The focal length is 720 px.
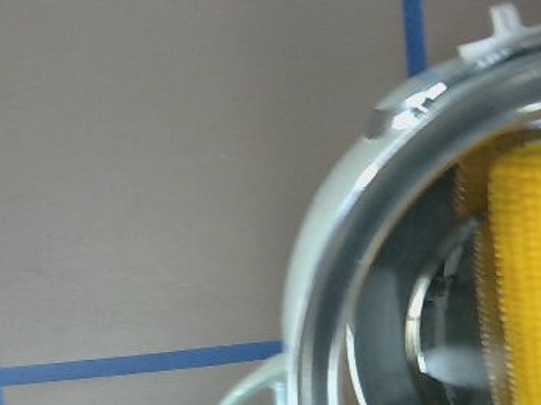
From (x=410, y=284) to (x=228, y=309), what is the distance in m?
0.097

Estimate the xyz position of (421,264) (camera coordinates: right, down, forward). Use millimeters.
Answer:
(71, 29, 333)

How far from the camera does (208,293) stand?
1.221 ft

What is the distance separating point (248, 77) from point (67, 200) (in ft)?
0.362

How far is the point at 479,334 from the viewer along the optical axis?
33.7 centimetres

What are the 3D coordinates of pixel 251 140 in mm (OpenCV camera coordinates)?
(-9, -31, 366)

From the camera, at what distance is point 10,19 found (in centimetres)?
36.9

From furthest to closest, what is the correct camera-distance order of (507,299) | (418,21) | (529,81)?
(418,21), (507,299), (529,81)

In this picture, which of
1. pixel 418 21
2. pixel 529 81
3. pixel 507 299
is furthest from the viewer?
pixel 418 21

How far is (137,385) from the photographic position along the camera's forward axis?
0.377 m

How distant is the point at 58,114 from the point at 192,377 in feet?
0.490

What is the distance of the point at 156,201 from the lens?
0.371 m

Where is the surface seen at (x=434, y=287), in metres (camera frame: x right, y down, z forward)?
(0.078, 0.040, 0.338)

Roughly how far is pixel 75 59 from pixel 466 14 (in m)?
0.194

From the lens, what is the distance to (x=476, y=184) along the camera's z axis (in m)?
0.308

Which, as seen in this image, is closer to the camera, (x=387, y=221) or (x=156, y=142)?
(x=387, y=221)

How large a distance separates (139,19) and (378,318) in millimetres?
186

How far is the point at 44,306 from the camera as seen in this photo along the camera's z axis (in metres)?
0.378

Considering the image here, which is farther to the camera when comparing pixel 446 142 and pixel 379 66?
pixel 379 66

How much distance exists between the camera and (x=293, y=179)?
0.365m

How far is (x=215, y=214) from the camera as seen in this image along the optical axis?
1.211ft

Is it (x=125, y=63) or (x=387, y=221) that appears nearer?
(x=387, y=221)
